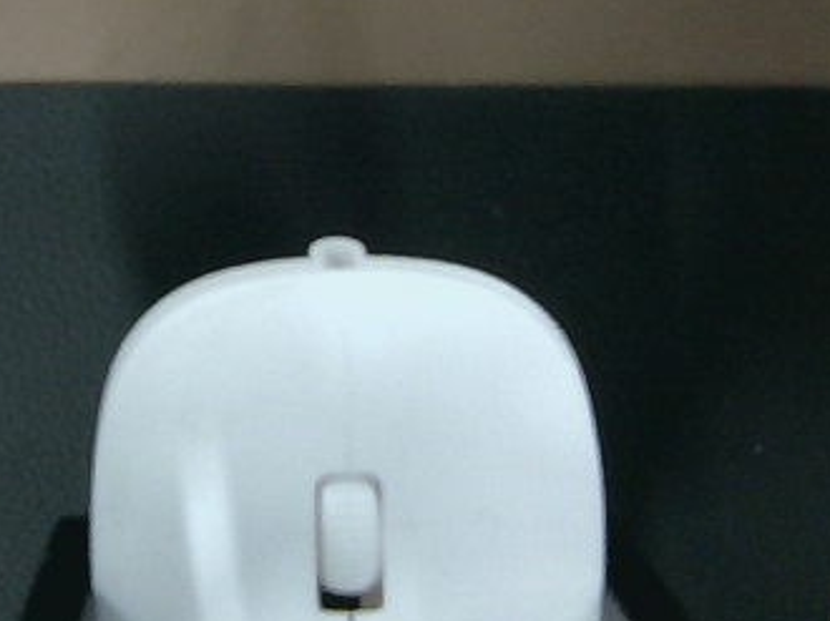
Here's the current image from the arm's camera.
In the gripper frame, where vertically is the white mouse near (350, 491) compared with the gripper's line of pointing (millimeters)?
24 mm up
